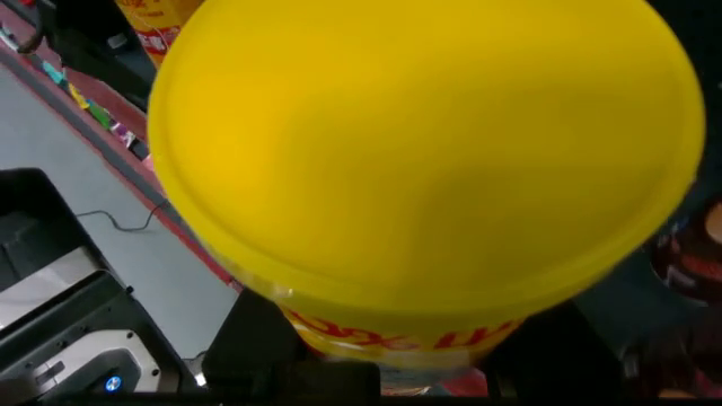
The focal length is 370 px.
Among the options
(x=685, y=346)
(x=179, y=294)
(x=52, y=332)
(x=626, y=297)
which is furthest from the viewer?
(x=179, y=294)

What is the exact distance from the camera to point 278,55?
0.202ft

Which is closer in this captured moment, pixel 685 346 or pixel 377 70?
pixel 377 70

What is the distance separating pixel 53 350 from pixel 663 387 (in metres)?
0.581

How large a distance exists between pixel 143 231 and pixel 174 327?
427 millimetres

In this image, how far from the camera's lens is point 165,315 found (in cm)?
127.6

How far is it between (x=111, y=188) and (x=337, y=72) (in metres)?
1.813

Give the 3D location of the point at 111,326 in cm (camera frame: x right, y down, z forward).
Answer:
(-30.6, 15.3, 46.0)

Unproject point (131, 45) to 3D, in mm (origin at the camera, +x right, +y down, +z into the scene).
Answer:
(-328, -228, 537)

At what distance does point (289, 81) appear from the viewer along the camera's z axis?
61 millimetres

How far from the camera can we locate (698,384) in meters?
0.182

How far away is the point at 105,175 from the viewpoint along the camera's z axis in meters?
1.588

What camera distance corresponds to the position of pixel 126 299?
0.480 metres

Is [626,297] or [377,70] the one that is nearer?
[377,70]

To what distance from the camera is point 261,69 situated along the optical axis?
0.061 metres

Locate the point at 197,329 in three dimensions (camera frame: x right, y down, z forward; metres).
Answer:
(-0.532, 0.421, 1.236)

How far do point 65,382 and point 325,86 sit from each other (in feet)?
1.751

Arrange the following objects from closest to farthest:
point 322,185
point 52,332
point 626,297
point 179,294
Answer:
1. point 322,185
2. point 626,297
3. point 52,332
4. point 179,294

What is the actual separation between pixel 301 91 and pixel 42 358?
21.78 inches

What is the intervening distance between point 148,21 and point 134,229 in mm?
1453

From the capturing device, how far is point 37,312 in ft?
1.468

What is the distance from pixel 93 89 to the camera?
1.725ft

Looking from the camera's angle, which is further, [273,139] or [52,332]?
[52,332]
